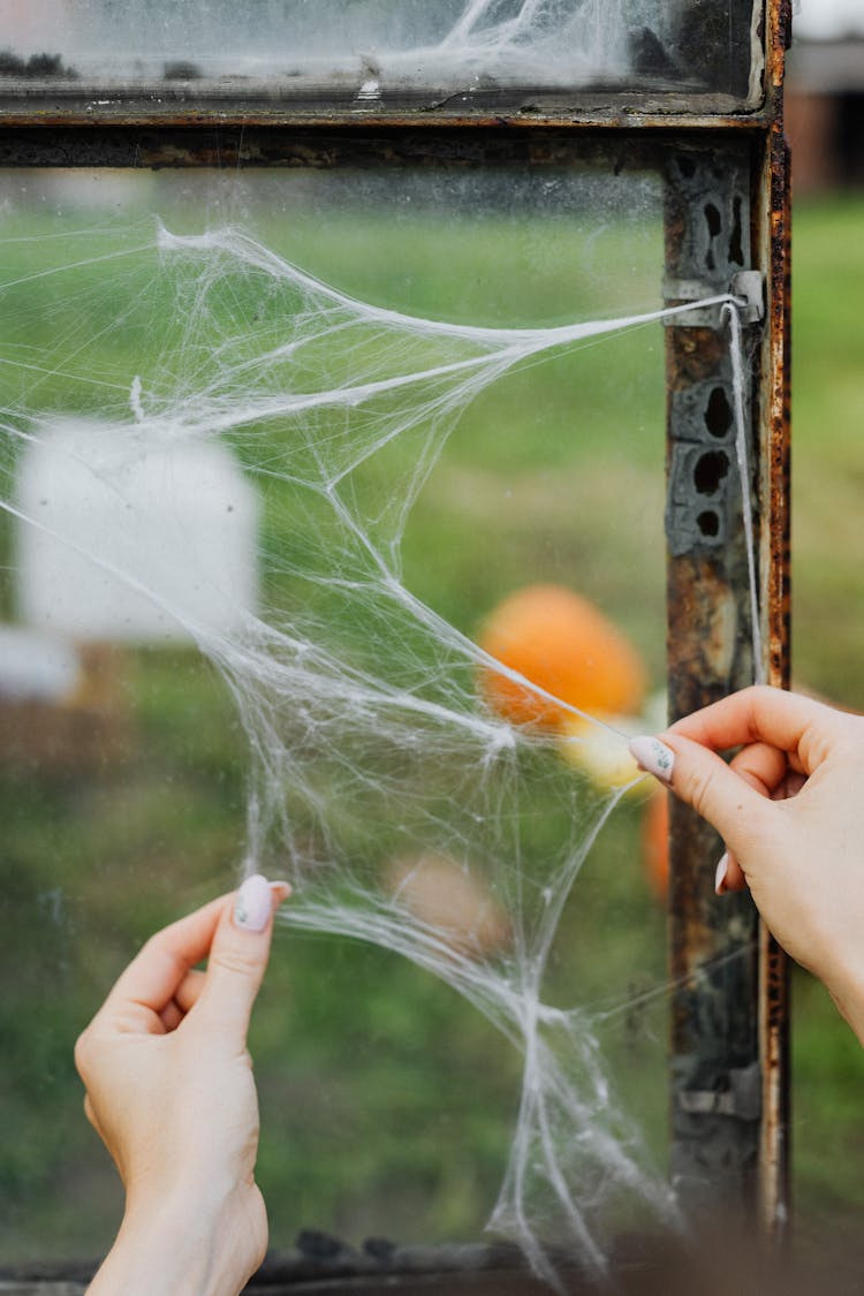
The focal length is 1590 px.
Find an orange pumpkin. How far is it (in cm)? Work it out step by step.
Pixel: (559, 659)
Edges: (480, 631), (644, 688)
Size in the image = sqrt((644 - 480)^2 + (688 - 631)^2) = 174 px
Physical size: about 24.0 cm
Distance = focal length * physical size / size in the image = 1590 * 24.0 / 174 = 219.3 cm
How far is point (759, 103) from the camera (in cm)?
205.5
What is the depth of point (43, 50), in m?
2.077
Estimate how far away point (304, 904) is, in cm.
222.4
